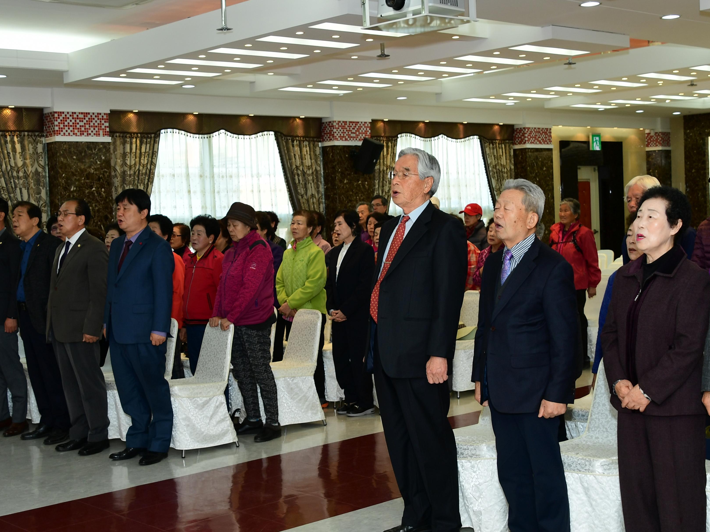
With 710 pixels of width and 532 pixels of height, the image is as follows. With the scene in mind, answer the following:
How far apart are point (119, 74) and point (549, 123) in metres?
10.6

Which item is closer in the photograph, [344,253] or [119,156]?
[344,253]

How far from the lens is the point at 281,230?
14613 millimetres

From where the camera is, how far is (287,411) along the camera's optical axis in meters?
6.52

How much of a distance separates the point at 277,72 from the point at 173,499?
26.0 feet

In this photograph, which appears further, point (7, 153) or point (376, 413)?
point (7, 153)

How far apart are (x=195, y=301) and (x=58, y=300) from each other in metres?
1.17

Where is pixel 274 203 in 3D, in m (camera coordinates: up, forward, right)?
(1.10, 14.65, -1.43)

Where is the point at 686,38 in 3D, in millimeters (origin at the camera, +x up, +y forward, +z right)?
(2688, 9715, 3905)

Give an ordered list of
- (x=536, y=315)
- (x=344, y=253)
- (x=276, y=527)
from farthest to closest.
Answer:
1. (x=344, y=253)
2. (x=276, y=527)
3. (x=536, y=315)

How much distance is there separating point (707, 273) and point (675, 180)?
18.4 meters

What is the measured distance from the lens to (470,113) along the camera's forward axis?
55.2 feet

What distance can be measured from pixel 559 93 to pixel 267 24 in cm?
774

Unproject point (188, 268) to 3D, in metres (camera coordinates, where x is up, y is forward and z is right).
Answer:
(-0.02, 7.07, -1.43)

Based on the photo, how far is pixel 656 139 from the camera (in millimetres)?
20118

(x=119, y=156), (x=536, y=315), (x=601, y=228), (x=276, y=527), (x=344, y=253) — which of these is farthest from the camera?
(x=601, y=228)

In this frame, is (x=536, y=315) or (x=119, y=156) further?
(x=119, y=156)

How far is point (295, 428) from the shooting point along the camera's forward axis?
22.0ft

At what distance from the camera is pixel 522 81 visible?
1331 centimetres

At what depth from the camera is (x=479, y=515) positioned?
4.03 metres

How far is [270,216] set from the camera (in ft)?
29.4

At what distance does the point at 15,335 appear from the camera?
6931mm

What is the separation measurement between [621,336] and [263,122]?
1175cm
